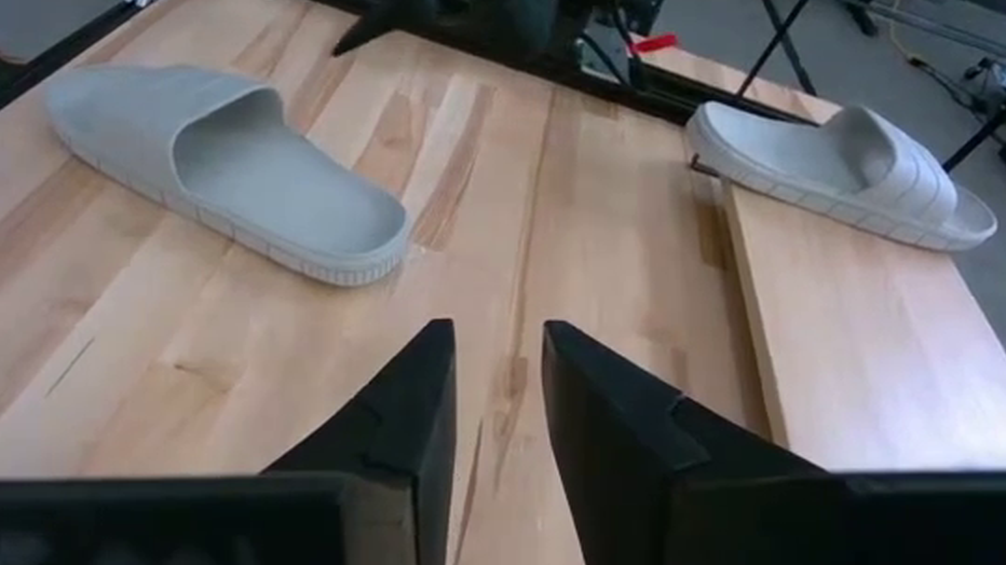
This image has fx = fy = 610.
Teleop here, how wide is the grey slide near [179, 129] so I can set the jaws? 9.9 centimetres.
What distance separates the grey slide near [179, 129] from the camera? 34.9 centimetres.
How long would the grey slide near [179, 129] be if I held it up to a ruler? 25.5 centimetres.
